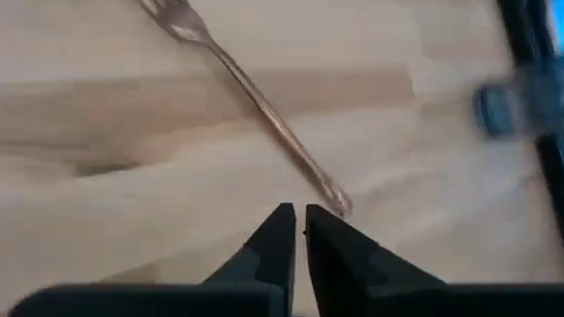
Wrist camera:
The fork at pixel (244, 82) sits 0.185 m from the camera.
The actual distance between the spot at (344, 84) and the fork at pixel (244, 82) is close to 0.077 m.
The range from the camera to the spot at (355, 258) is 0.069 m.
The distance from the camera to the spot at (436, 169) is 0.272 m.
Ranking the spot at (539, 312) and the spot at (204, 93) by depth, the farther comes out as the spot at (204, 93).
